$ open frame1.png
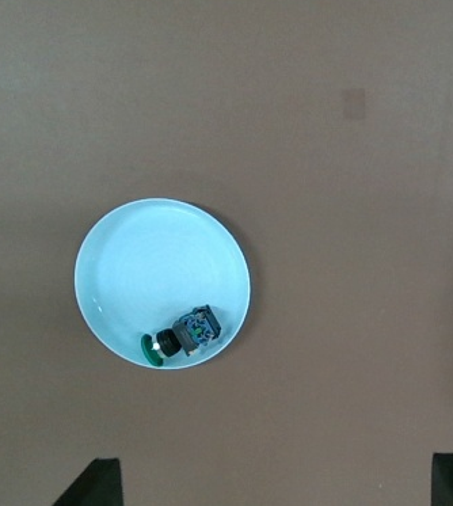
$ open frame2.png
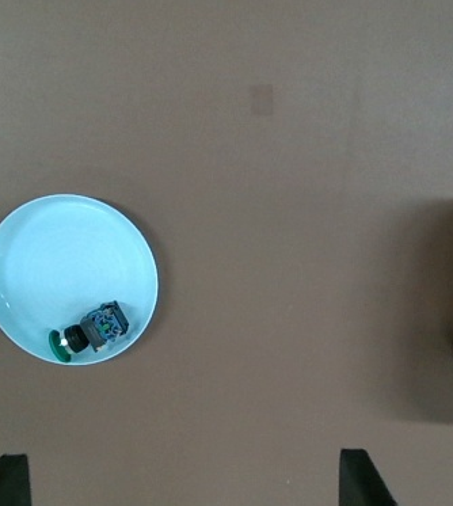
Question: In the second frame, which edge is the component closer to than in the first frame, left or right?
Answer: Left.

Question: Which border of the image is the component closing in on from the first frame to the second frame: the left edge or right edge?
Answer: Left edge.

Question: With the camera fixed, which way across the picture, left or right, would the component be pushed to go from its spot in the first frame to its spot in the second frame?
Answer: Left.

